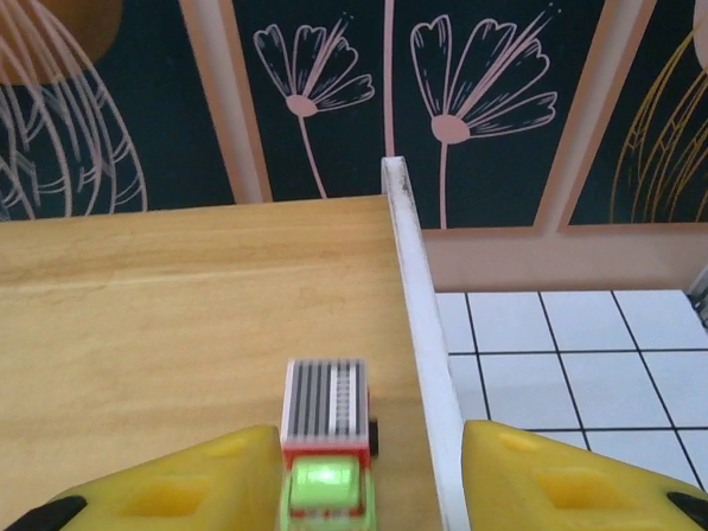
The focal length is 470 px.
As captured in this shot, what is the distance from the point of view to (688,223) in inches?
22.15

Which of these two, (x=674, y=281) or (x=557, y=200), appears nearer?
(x=557, y=200)

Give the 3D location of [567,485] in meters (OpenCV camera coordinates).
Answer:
(0.032, 0.033, 0.069)

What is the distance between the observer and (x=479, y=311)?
24.47 inches

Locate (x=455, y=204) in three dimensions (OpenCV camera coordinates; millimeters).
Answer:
(118, -71, 543)

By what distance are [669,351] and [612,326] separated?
6.9 centimetres

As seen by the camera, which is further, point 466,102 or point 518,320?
point 518,320

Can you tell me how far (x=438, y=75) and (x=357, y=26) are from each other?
86mm

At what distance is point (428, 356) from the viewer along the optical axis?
0.165 metres

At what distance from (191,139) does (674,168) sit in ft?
1.699

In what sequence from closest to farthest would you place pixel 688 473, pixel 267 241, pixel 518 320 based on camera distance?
pixel 267 241 < pixel 688 473 < pixel 518 320

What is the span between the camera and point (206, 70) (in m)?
0.431

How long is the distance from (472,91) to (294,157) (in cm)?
18.9

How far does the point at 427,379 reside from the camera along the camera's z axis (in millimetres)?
159

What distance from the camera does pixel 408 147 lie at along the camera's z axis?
1.603 feet

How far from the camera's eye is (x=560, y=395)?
534 mm

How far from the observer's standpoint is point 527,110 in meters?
0.459

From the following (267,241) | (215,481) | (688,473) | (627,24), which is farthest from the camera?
(688,473)

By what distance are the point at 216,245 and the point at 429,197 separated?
0.339 meters

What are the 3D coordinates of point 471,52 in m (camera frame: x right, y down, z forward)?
(0.105, -0.190, 0.419)

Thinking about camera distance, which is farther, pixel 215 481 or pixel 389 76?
pixel 389 76

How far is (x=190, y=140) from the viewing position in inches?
19.04

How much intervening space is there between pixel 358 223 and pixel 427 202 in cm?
30.5
